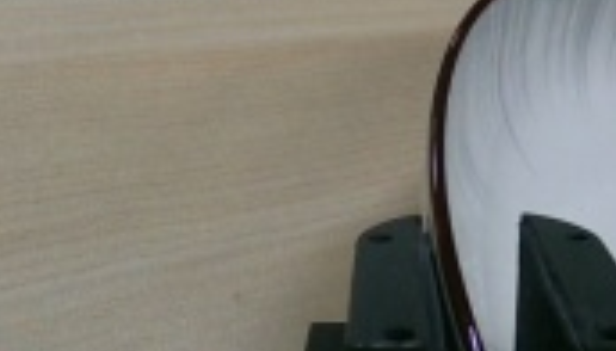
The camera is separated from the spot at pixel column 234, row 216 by 0.164 m.
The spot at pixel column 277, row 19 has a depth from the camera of 0.201 m.
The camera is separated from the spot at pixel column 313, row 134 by 0.184 m.
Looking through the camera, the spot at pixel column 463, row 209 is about 0.148 m away.
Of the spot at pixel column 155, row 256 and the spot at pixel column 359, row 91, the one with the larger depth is the spot at pixel column 359, row 91.
